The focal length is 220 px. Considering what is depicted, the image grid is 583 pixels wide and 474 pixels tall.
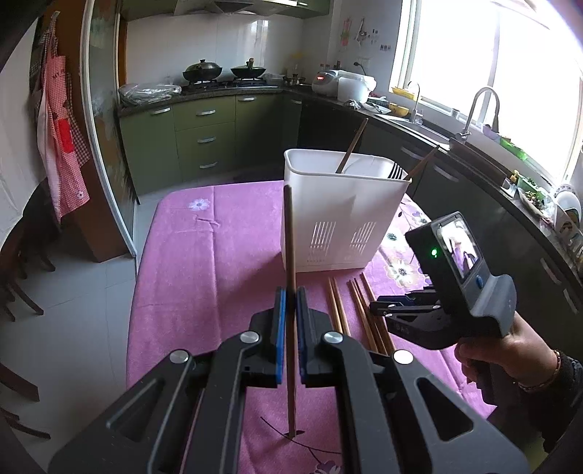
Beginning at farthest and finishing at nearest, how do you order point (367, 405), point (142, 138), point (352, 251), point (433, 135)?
1. point (142, 138)
2. point (433, 135)
3. point (352, 251)
4. point (367, 405)

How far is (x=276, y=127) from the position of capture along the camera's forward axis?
5.663 feet

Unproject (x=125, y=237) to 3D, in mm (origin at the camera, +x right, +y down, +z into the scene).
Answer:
(-961, -10, 1065)

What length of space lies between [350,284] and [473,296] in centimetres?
19.4

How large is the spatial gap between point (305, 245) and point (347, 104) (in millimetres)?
1179

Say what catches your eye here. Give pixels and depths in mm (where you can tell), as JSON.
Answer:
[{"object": "sink counter", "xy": [473, 145]}, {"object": "dark chair", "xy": [11, 256]}, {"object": "white slotted utensil holder", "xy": [338, 218], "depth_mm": 252}, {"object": "purple flowered tablecloth", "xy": [204, 276], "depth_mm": 298}]

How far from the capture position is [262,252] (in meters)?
0.34

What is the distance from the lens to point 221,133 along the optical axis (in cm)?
154.9

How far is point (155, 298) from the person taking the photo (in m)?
0.26

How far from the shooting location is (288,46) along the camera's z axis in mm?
1671

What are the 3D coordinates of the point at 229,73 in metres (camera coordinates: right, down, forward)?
(-0.564, -1.552, 1.620)

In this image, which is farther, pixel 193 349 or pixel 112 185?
pixel 112 185

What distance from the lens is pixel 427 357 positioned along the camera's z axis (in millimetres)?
228

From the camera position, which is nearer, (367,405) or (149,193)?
(367,405)

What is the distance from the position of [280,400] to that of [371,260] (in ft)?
0.83

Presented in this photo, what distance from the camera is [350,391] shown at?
0.178 feet

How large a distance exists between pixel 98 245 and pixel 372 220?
1.48 meters

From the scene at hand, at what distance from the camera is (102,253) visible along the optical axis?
106.3 cm
